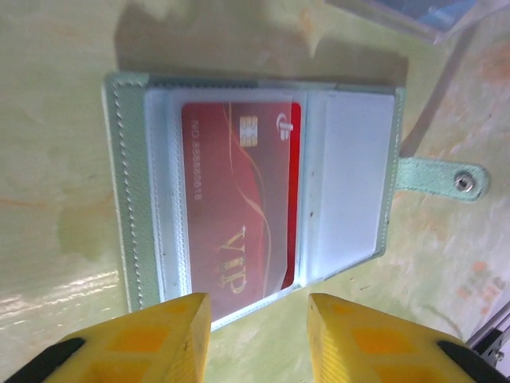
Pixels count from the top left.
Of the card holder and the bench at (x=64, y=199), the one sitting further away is the card holder.
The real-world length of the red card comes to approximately nine centimetres.
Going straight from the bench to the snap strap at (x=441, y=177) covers twenty centimetres.
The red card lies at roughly twelve centimetres from the camera.
